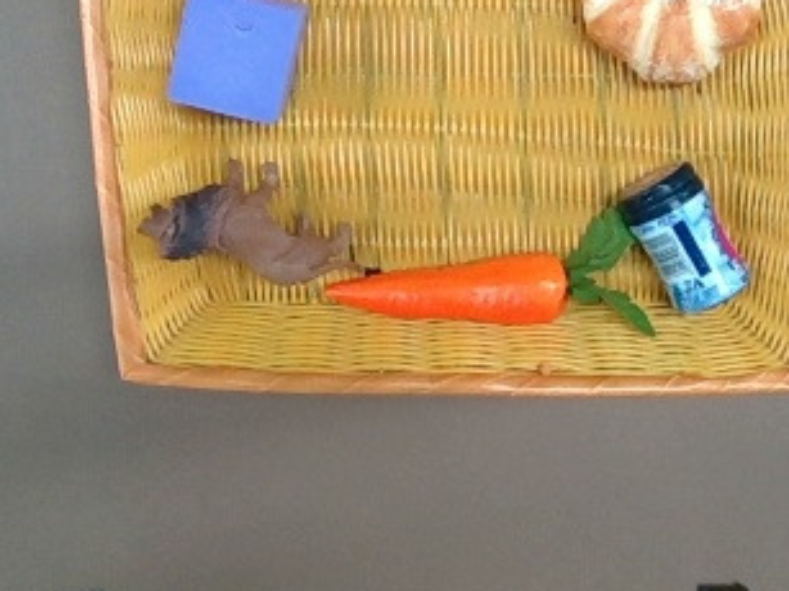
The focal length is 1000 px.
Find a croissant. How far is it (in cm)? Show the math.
Pixel: (672, 3)
Edge pixels: (581, 14), (761, 2)
Span in the image = √((761 − 581)² + (14 − 2)²) = 180 px
Real span ≈ 9.7 cm
Distance from the camera = focal length × real span ÷ span in the image = 1000 × 9.7 ÷ 180 = 53.9 cm
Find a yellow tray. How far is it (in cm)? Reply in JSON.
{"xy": [106, 134], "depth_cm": 52.4}
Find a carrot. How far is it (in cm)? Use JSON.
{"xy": [456, 294], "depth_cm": 58.3}
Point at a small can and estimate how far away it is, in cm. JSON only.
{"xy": [687, 240], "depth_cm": 55.8}
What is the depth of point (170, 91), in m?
0.525
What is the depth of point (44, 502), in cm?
62.6
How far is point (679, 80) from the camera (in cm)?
55.7
